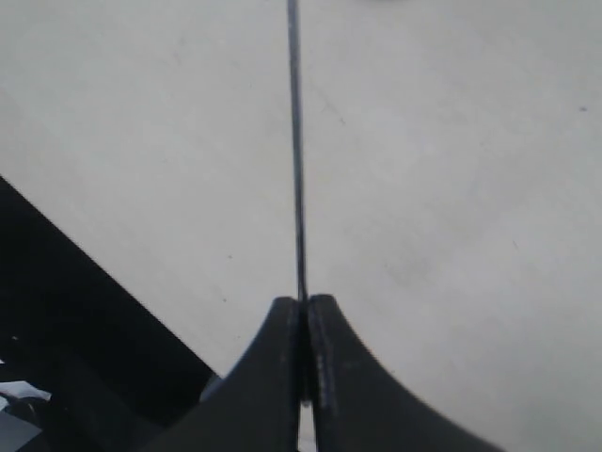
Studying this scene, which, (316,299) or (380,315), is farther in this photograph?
(380,315)

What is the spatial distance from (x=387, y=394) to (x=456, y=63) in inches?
6.05

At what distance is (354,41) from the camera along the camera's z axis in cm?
19.8

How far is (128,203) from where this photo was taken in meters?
0.245

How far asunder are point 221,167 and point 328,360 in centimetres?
15.6

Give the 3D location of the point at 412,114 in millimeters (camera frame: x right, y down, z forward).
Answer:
(48, -39, 198)

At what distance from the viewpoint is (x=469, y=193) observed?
19.9 centimetres

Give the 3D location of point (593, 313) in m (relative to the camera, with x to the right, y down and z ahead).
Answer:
(0.123, 0.045, 0.196)

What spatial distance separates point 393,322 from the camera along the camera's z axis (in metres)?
0.221

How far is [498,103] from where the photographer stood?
18.8 cm

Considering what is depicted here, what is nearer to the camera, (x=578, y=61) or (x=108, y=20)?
(x=578, y=61)

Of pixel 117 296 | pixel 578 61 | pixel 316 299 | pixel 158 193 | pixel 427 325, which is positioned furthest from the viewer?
pixel 117 296

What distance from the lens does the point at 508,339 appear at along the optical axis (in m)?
0.208

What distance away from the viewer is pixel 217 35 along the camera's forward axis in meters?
0.213

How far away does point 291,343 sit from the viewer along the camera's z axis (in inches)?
3.60

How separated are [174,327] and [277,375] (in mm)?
191

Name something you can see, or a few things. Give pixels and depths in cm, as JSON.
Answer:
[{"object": "skewer", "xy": [296, 141], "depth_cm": 21.3}]

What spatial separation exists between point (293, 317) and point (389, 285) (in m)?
0.124
